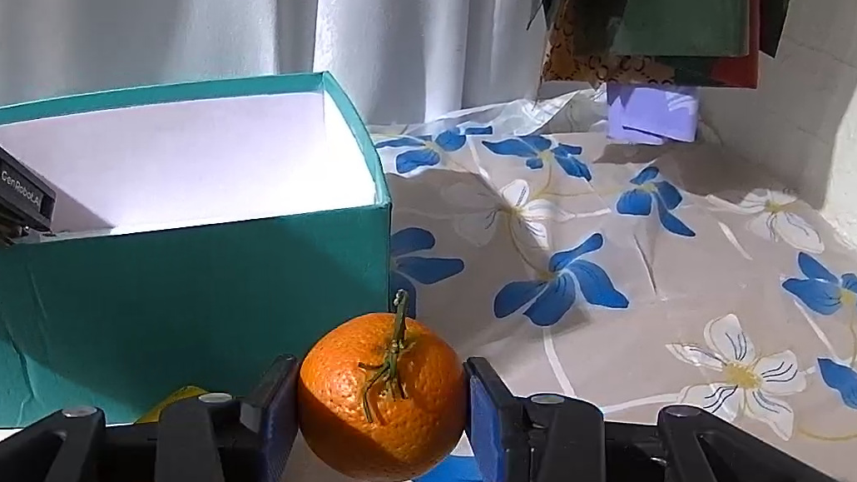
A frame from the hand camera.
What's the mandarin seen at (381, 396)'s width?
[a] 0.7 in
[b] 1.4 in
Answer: [b] 1.4 in
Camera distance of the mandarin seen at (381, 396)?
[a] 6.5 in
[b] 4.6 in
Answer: [b] 4.6 in
